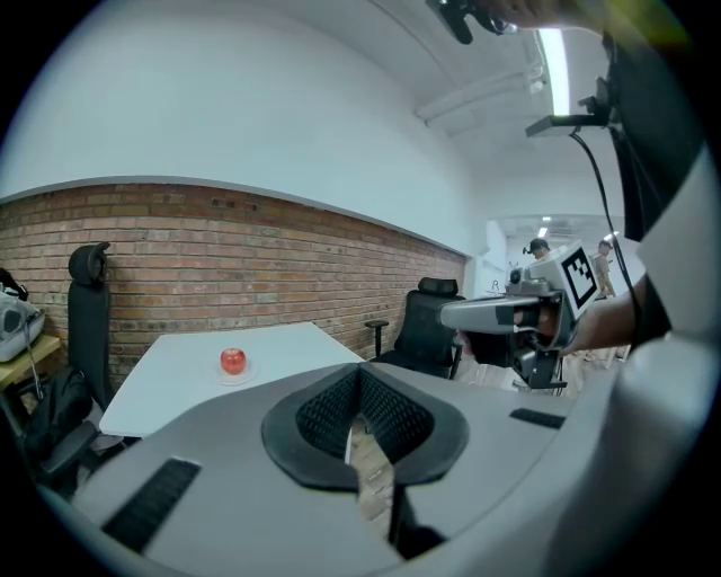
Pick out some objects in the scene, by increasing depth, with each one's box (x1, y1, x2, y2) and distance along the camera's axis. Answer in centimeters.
- red apple: [221, 348, 247, 375], 40.4 cm
- white plate: [216, 359, 260, 387], 47.8 cm
- black office chair: [365, 277, 464, 380], 126.0 cm

